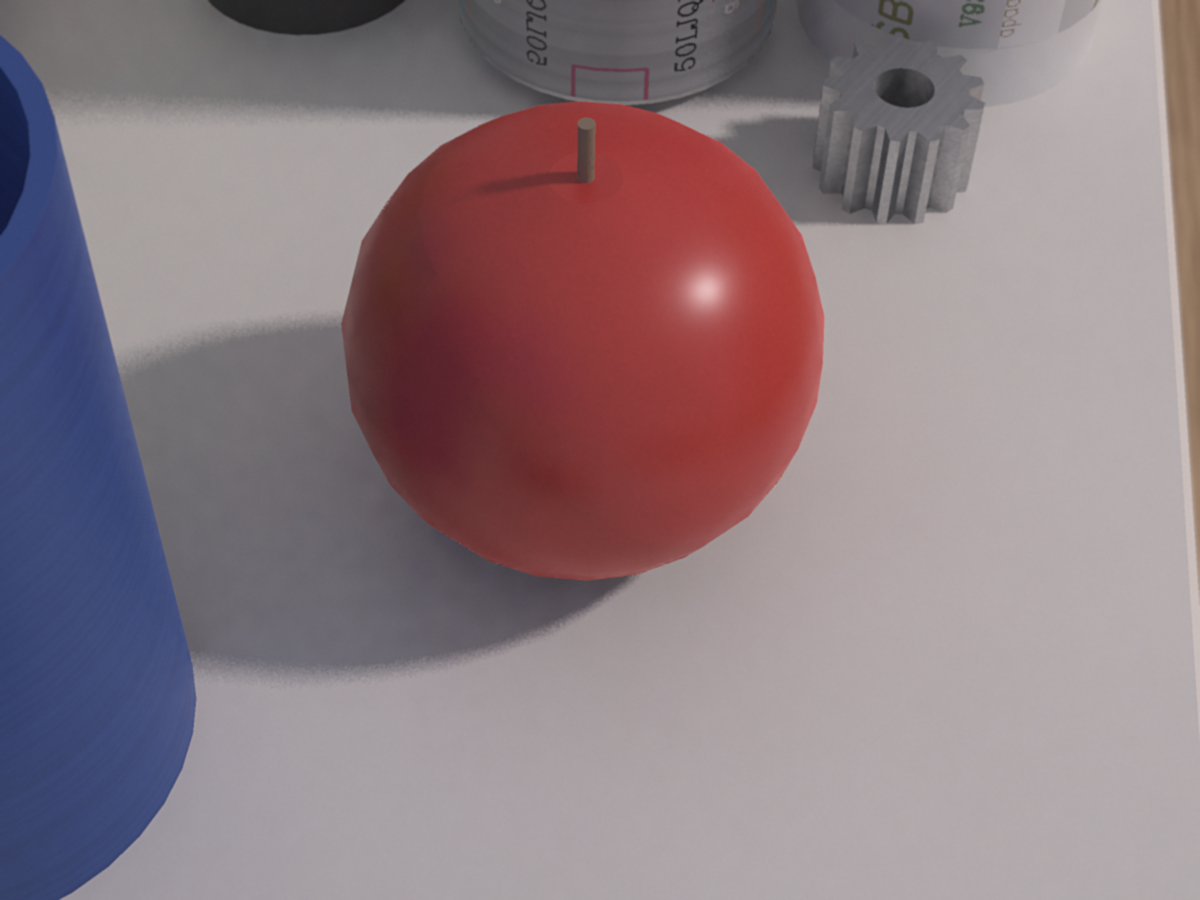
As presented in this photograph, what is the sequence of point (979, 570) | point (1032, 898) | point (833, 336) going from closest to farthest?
point (1032, 898), point (979, 570), point (833, 336)

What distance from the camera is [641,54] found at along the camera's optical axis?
390 millimetres

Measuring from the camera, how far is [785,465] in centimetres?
31.0

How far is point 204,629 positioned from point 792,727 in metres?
0.095

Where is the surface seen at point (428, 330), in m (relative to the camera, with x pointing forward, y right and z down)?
(0.288, -0.024, -0.017)

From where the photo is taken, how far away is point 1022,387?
1.179 feet

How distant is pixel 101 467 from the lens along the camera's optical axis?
0.829 ft

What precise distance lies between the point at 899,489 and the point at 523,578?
6.6 centimetres

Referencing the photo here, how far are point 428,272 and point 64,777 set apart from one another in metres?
0.086

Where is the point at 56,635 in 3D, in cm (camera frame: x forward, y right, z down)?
(25.6, -6.9, 2.3)

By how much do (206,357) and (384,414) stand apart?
2.94 inches

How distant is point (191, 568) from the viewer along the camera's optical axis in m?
0.331

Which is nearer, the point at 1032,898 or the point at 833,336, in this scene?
the point at 1032,898

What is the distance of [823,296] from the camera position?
373mm

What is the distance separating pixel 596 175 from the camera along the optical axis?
0.291 meters

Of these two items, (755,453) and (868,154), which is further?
(868,154)

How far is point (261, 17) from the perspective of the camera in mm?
416

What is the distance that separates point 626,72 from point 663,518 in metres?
0.129

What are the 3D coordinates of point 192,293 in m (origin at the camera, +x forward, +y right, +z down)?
(0.371, -0.075, -0.029)

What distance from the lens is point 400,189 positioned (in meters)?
0.307

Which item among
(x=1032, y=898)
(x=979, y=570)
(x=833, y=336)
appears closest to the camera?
(x=1032, y=898)

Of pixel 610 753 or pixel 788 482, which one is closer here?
pixel 610 753
